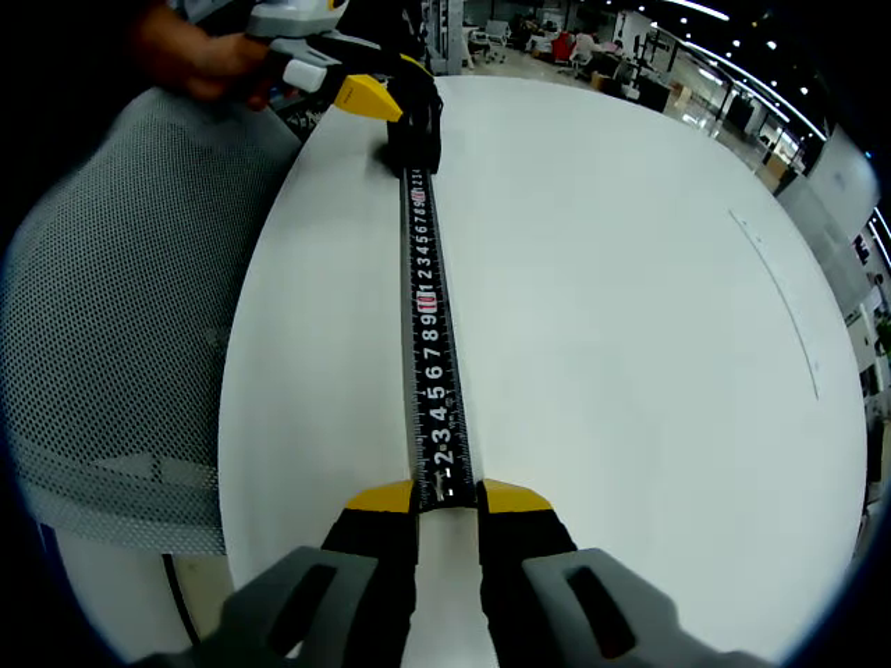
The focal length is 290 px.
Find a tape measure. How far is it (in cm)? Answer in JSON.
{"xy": [443, 472], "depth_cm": 11.8}
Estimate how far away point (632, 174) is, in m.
0.254
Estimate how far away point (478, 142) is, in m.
0.262
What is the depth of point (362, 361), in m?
0.156
